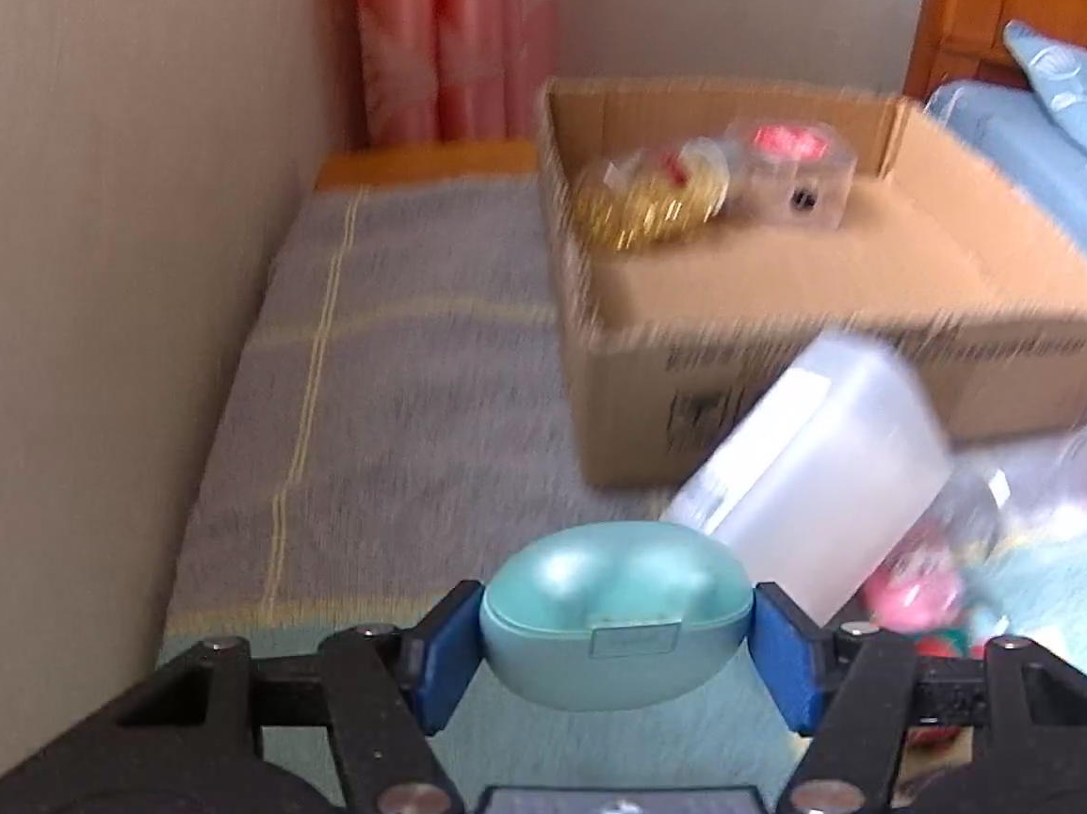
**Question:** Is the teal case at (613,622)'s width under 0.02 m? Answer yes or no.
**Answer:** No.

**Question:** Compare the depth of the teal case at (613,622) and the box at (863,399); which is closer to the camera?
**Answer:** teal case

